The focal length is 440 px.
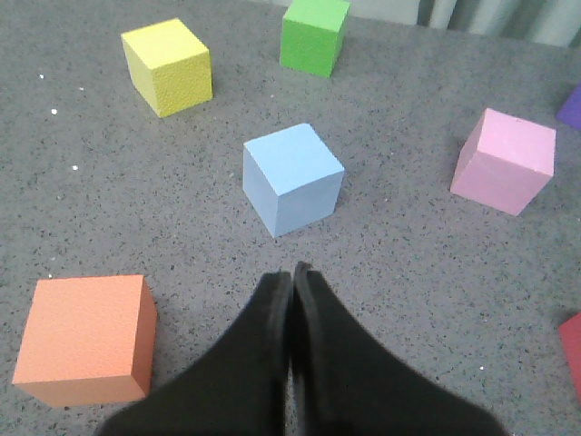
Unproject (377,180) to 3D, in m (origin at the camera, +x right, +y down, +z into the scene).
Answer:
(0.081, -0.016, 0.418)

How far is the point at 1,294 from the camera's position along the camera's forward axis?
0.321 meters

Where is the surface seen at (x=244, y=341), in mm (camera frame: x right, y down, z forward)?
(-8, 26, 81)

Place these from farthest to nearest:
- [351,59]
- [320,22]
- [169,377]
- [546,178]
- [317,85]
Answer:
[351,59] → [317,85] → [320,22] → [546,178] → [169,377]

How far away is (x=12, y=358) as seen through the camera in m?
0.296

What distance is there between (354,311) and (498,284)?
4.87 inches

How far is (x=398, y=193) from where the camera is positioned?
16.18 inches

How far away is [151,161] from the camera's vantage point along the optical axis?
407 mm

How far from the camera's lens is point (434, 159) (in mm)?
441

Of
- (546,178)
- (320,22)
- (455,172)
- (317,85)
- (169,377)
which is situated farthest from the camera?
(317,85)

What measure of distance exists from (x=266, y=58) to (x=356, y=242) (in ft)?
0.839

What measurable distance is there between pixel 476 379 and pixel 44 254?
330mm

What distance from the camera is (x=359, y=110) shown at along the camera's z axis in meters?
0.475

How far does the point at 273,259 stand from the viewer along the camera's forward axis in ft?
1.175

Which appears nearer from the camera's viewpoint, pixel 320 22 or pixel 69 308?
pixel 69 308

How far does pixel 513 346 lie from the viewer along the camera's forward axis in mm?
333

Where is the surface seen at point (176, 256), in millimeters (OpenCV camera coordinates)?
(-91, 46, 352)

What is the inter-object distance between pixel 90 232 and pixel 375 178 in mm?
252

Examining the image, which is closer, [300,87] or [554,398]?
[554,398]

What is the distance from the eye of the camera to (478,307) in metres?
0.349

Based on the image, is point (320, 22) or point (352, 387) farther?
point (320, 22)

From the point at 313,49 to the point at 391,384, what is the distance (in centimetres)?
45.4

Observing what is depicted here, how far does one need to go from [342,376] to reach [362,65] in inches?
19.45
